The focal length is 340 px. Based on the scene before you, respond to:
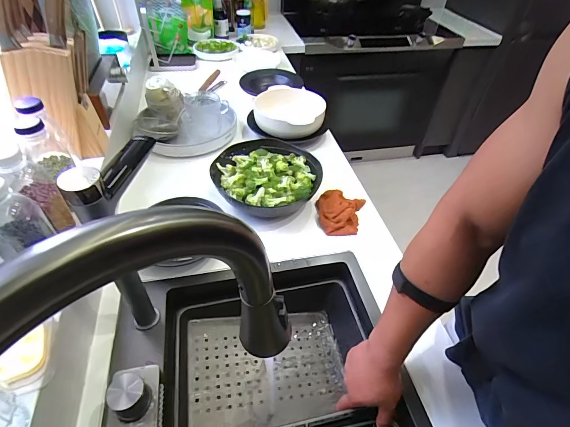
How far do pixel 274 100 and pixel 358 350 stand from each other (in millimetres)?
760

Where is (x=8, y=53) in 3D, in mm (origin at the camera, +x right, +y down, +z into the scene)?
(-457, -264, 556)

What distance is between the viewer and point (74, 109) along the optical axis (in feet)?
2.168

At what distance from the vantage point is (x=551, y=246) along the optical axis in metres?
0.253

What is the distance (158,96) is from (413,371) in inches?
37.02

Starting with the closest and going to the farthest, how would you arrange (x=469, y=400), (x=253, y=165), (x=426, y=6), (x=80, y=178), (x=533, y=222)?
(x=533, y=222), (x=80, y=178), (x=469, y=400), (x=253, y=165), (x=426, y=6)

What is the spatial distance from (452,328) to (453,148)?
2185mm

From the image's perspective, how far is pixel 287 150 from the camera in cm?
87.0

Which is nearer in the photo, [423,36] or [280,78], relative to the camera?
[280,78]

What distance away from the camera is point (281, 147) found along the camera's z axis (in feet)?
2.904

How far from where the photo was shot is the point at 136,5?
133.4cm

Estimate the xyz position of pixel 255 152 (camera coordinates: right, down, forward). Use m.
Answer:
(-0.075, -0.155, 0.858)

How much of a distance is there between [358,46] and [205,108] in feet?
3.640

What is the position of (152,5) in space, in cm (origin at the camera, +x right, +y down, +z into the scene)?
(-52.0, -82.0, 132.3)

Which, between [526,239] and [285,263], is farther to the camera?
[285,263]

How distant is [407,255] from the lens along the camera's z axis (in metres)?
0.450

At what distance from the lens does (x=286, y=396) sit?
609 millimetres

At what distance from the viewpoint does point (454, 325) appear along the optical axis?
56.3cm

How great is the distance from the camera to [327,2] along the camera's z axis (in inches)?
67.07

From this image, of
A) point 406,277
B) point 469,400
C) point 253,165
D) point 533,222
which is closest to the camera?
point 533,222

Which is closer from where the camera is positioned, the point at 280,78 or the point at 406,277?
the point at 406,277

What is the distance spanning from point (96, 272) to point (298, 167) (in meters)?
0.710

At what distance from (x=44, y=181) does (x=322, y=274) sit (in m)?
0.528
